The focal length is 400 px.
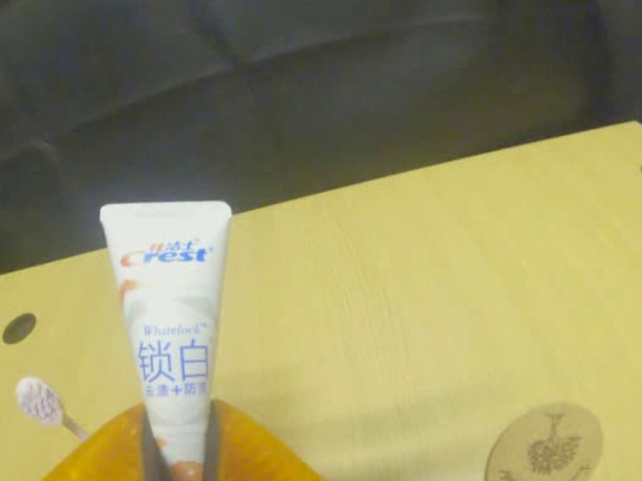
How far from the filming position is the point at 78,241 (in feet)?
1.84

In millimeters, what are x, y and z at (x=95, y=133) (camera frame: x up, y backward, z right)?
(175, -460, -287)

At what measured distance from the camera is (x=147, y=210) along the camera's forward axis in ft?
0.32

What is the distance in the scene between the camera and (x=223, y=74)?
43.5cm

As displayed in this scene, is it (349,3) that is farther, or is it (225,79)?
(225,79)

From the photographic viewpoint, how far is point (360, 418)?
0.24 m

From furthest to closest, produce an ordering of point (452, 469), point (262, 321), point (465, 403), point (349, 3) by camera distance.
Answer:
point (349, 3)
point (262, 321)
point (465, 403)
point (452, 469)

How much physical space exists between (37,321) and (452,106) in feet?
2.03

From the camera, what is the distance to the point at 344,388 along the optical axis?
26.5 centimetres

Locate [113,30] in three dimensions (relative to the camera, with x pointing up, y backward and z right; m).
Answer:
(0.302, -0.382, -0.218)

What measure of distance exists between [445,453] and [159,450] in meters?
0.18

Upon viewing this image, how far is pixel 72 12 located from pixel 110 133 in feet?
0.66

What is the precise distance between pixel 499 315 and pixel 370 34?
0.35 metres

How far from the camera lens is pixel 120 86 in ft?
1.40

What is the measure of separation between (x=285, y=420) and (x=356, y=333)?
96 millimetres

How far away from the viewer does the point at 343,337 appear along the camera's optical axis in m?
0.31

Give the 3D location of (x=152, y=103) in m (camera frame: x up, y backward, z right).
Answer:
(0.202, -0.448, -0.195)

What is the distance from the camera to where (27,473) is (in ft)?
0.70

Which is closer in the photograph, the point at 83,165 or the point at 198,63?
the point at 198,63

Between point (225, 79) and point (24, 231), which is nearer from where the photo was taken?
point (225, 79)

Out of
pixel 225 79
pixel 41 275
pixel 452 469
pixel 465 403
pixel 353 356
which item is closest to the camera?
pixel 452 469

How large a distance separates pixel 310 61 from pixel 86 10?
0.28 m

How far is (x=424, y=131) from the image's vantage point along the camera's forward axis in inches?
19.38
